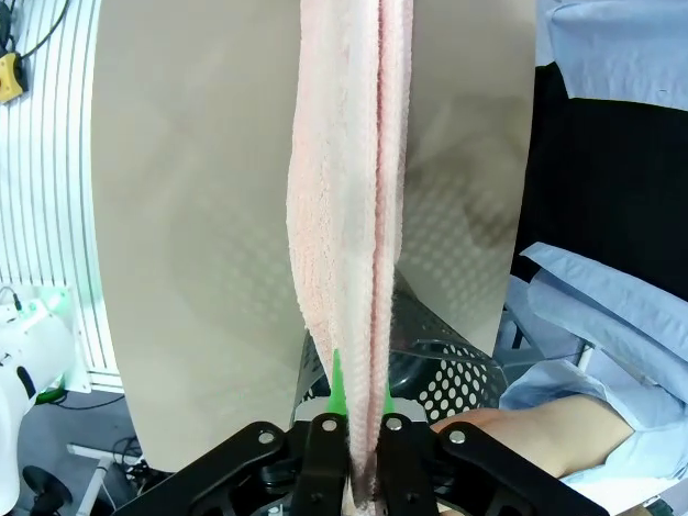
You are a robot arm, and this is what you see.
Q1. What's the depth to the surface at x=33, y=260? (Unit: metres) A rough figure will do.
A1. Approximately 0.60 m.

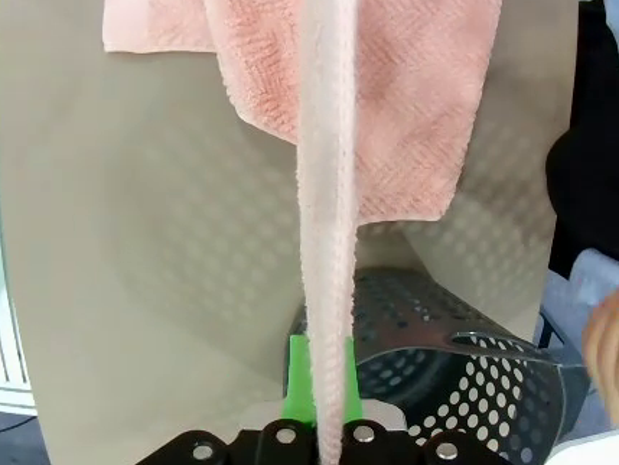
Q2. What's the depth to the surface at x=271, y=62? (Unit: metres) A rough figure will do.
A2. Approximately 0.45 m.

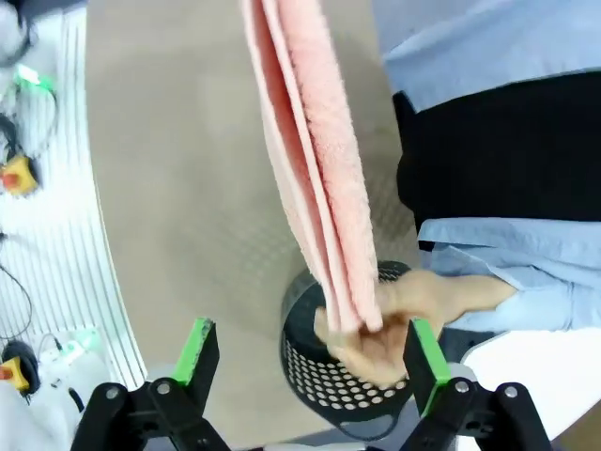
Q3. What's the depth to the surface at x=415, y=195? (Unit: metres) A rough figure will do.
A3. Approximately 0.62 m.

